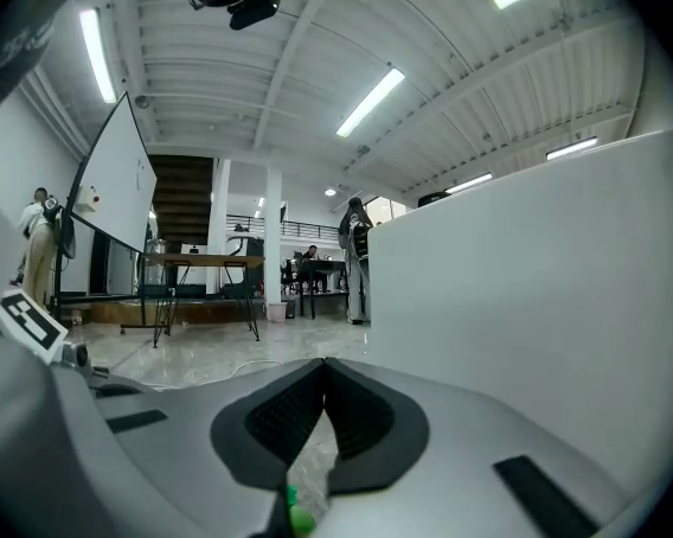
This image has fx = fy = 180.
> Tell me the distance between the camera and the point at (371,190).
The camera is 4.04 m from the point at (371,190).
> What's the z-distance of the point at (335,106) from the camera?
It's about 2.03 m away.
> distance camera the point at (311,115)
Looks like 2.17 m.
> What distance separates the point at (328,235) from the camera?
That's 6.58 m.
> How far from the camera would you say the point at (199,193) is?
It's about 2.95 m away.
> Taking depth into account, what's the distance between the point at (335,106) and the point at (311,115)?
Estimated: 0.40 m.
